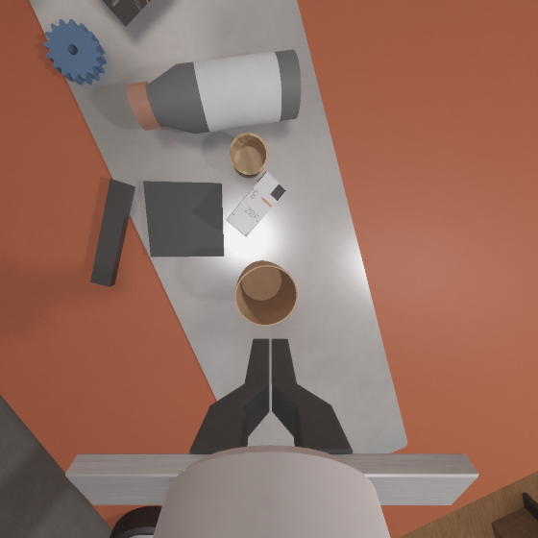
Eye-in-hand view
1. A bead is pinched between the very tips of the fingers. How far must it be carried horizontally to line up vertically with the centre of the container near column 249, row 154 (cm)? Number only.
13
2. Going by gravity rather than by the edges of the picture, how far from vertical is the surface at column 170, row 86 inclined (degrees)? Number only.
70
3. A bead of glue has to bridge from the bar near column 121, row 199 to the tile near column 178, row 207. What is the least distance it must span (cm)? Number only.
1
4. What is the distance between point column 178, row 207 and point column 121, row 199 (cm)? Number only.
5
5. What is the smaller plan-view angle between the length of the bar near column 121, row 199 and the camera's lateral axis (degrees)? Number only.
73
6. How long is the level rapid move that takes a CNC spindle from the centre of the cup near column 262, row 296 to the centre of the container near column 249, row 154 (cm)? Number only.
12
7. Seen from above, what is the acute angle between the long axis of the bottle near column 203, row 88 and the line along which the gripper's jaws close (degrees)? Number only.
10
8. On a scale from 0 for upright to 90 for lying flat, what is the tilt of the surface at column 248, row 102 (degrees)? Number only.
50
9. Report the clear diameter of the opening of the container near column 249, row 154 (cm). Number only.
3
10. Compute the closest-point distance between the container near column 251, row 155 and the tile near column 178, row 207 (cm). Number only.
2
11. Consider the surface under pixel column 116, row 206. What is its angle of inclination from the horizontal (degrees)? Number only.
0
